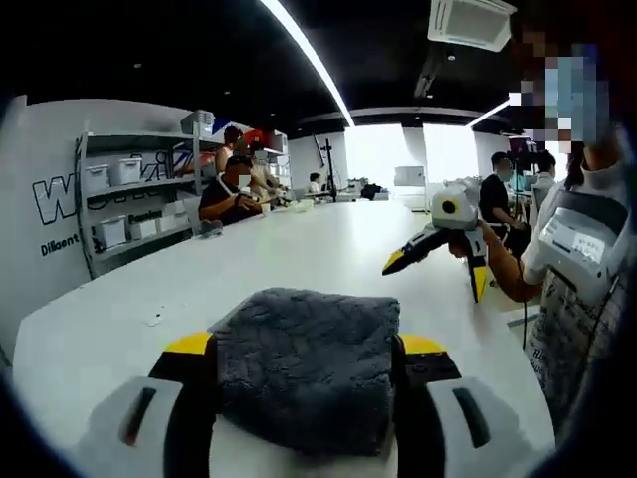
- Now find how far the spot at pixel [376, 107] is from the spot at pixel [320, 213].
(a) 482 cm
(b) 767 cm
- a
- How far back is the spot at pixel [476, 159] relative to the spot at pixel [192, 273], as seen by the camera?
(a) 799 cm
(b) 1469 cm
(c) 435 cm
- c
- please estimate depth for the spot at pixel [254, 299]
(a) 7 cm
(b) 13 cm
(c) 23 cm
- c
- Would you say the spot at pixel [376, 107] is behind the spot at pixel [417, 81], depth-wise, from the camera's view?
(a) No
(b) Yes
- b
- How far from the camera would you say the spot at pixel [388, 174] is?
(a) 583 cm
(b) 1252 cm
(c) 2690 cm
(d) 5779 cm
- a
